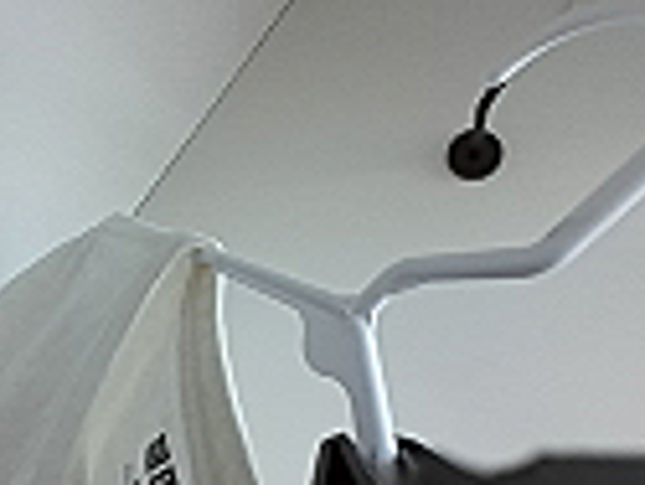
Q: How far back from point x=570, y=69 is point x=260, y=38 along the optical axis? Reply in plain English.
A: The depth of point x=260, y=38 minus the depth of point x=570, y=69 comes out to 9.6cm.
Q: What distance is point x=420, y=317 from the camera at? Reply in plain English.
A: Measured from the camera, point x=420, y=317 is 39.3cm away.
Q: How far from point x=570, y=69 is point x=456, y=379? Reply in plain English.
A: Straight-line distance, point x=456, y=379 to point x=570, y=69: 26.2cm.
Q: Point x=276, y=224 closer than 20cm to the lens?
A: no
Q: What's the as-the-crow-flies distance from point x=394, y=33 to point x=420, y=317? Reply in plain English.
A: The distance from point x=394, y=33 to point x=420, y=317 is 26.3cm.
